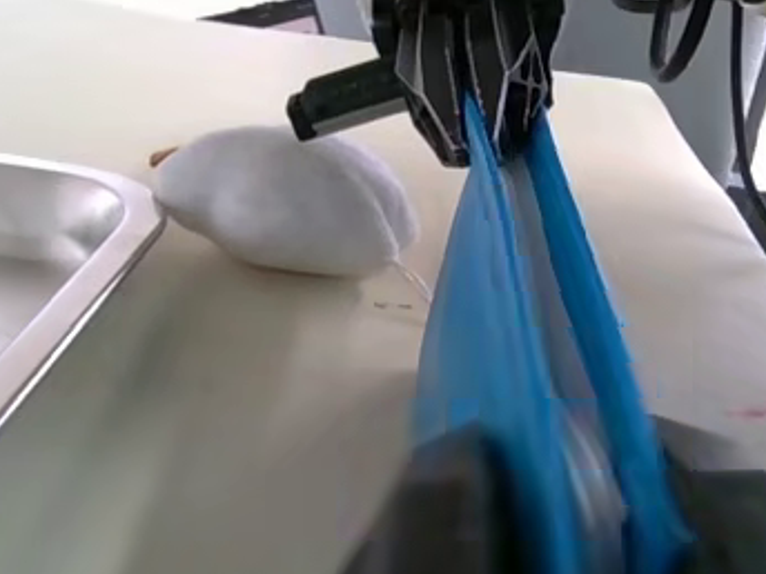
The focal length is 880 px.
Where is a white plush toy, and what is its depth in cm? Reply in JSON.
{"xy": [288, 205], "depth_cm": 27.7}
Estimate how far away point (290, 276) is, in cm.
29.2
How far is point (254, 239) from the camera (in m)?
0.279
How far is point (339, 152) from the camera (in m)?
0.281
